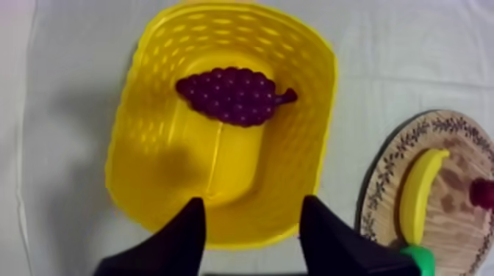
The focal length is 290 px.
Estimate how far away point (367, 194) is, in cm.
35.4
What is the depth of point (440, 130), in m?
0.366
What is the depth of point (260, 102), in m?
0.314
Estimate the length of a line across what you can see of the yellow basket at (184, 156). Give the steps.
True span ≈ 19.2 cm
Edges: (121, 102), (324, 146)
Span in the image = sqrt((324 - 121)^2 + (146 - 102)^2) = 208 px
